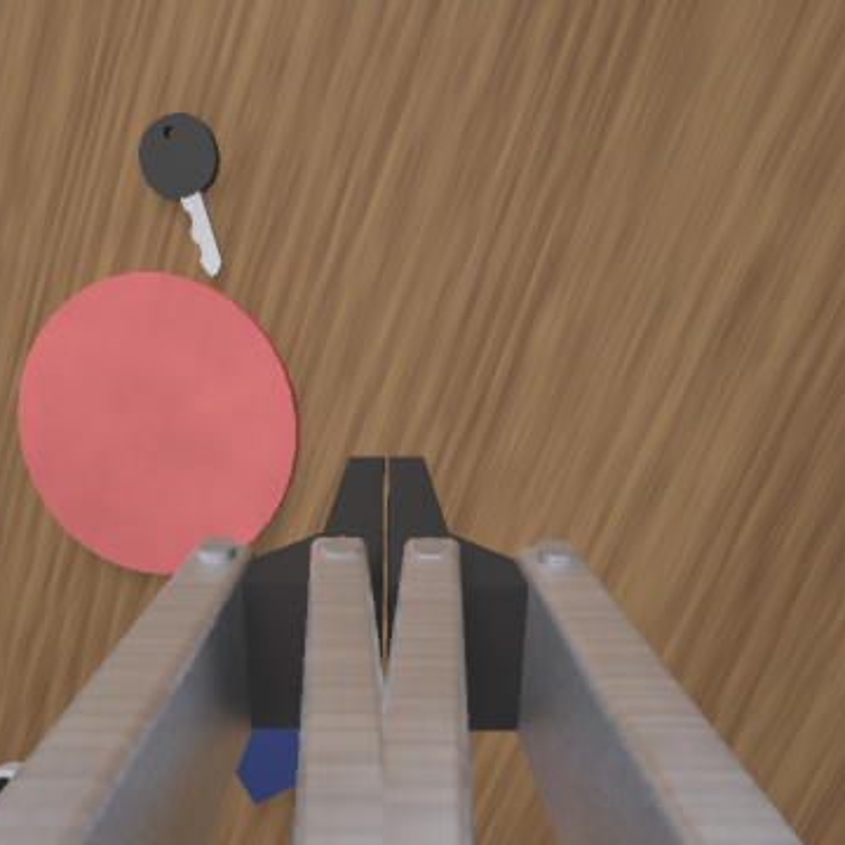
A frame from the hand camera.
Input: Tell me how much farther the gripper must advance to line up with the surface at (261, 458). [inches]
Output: 4.0 inches
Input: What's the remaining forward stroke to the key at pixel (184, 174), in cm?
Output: 12.3 centimetres
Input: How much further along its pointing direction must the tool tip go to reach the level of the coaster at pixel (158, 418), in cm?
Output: 11.1 centimetres
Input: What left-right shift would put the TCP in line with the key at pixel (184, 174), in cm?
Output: 6.5 centimetres to the left
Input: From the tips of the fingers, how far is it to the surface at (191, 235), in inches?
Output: 5.7 inches
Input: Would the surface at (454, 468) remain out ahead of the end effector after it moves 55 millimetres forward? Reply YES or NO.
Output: YES
